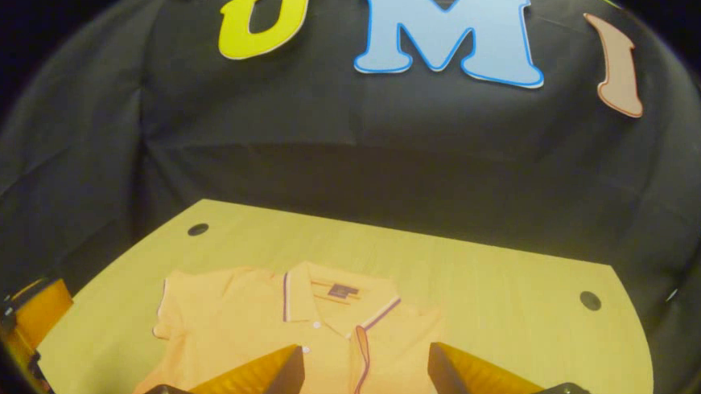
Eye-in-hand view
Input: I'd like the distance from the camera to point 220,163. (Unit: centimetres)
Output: Close to 61.5 centimetres.
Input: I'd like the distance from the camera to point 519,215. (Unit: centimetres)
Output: Close to 42.3 centimetres.
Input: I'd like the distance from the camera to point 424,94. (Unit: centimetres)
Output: Close to 41.8 centimetres.
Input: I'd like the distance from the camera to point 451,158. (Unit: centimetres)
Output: Close to 43.7 centimetres.
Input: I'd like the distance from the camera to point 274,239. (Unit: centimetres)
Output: Close to 47.4 centimetres.
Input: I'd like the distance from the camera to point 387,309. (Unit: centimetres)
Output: Close to 30.2 centimetres.
